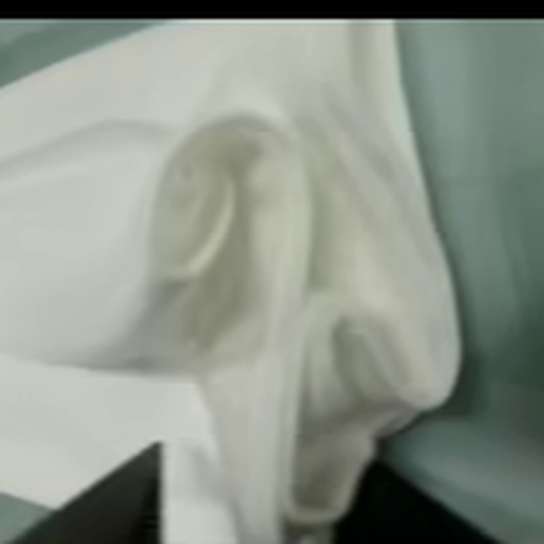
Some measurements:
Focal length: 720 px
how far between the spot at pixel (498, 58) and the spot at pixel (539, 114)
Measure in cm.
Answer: Around 1.1 centimeters.
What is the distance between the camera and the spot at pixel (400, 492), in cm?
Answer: The spot at pixel (400, 492) sits about 15.6 centimeters away.
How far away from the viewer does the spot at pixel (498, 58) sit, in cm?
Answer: About 11.7 centimeters from the camera.
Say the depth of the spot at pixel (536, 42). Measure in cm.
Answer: I'd estimate 11.3 centimeters.
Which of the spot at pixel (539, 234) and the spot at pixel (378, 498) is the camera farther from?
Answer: Farther: the spot at pixel (378, 498)
